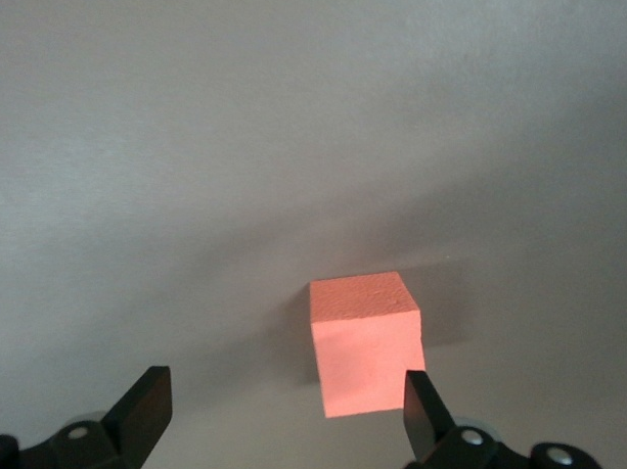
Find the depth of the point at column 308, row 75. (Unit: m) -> 0.231 m or so.
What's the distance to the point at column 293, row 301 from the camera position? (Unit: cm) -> About 26.8 cm from the camera.
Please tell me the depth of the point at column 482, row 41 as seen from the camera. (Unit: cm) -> Its depth is about 22.6 cm.
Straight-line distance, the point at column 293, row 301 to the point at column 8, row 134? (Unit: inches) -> About 8.0 in, straight-line.
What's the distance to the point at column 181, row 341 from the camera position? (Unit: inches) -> It's about 10.9 in away.
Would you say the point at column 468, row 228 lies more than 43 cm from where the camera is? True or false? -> False
